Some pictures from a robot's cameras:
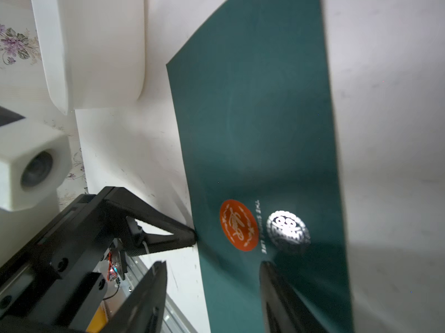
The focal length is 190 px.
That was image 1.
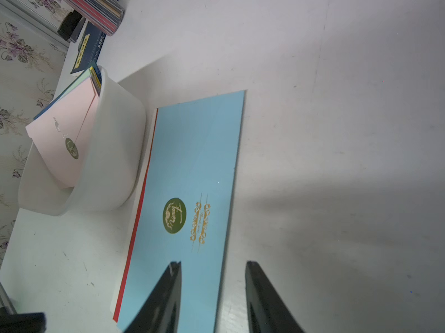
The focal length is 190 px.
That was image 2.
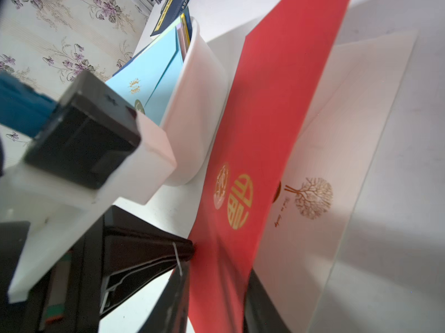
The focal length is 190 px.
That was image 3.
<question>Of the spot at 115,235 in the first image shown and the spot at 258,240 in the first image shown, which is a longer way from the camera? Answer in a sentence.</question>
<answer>Of the two, the spot at 115,235 in the first image shown and the spot at 258,240 in the first image shown, the farther is the spot at 115,235 in the first image shown.</answer>
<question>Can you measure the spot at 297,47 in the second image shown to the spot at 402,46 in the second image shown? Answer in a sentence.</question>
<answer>The straight-line distance between the spot at 297,47 in the second image shown and the spot at 402,46 in the second image shown is 0.063 metres.</answer>
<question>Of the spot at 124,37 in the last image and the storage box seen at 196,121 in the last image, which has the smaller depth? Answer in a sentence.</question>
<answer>Measured from the camera, the closer of the spot at 124,37 in the last image and the storage box seen at 196,121 in the last image is the storage box seen at 196,121 in the last image.</answer>
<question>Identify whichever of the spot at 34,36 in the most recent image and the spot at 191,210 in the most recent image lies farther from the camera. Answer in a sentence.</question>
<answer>Comparing the spot at 34,36 in the most recent image with the spot at 191,210 in the most recent image, the object at greater depth is the spot at 34,36 in the most recent image.</answer>
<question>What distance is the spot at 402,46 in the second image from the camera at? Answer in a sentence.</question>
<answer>Measured from the camera, the spot at 402,46 in the second image is 0.120 metres away.</answer>
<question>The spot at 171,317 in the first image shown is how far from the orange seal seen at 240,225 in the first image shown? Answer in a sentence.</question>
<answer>Between the orange seal seen at 240,225 in the first image shown and the spot at 171,317 in the first image shown, the distance is 0.192 metres.</answer>
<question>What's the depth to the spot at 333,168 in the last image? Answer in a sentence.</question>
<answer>In camera coordinates, the spot at 333,168 in the last image has a depth of 0.118 metres.</answer>
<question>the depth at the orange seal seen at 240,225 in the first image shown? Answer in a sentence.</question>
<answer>Looking through the camera, the orange seal seen at 240,225 in the first image shown is about 0.120 metres away.</answer>
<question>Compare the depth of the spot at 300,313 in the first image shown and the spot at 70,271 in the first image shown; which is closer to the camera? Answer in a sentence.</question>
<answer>Of the spot at 70,271 in the first image shown and the spot at 300,313 in the first image shown, the one nearer the lens is the spot at 300,313 in the first image shown.</answer>
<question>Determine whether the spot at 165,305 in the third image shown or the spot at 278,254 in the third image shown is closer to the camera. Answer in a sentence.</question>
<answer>From the camera's viewpoint, the closer of the spot at 165,305 in the third image shown and the spot at 278,254 in the third image shown is the spot at 165,305 in the third image shown.</answer>
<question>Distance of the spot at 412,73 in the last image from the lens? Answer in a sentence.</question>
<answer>The spot at 412,73 in the last image has a depth from the camera of 0.108 metres.</answer>
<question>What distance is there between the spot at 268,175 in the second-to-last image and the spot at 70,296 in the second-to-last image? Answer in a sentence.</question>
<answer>distance from the spot at 268,175 in the second-to-last image to the spot at 70,296 in the second-to-last image is roughly 0.312 metres</answer>
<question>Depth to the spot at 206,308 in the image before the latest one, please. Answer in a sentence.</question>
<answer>Measured from the camera, the spot at 206,308 in the image before the latest one is 0.143 metres away.</answer>
